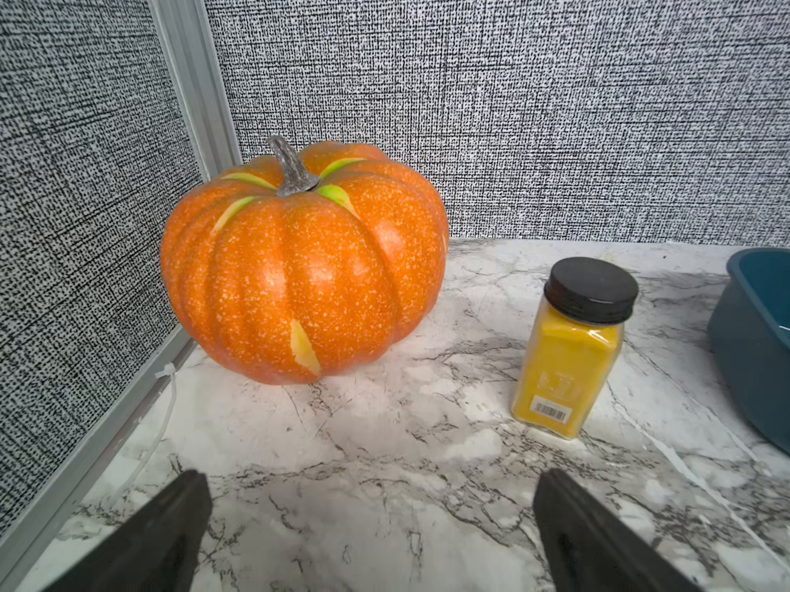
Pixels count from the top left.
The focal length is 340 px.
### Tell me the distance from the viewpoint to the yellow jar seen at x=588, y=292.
Looks like 17.9 centimeters.

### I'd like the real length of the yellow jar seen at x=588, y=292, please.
Somewhere around 10.6 centimeters.

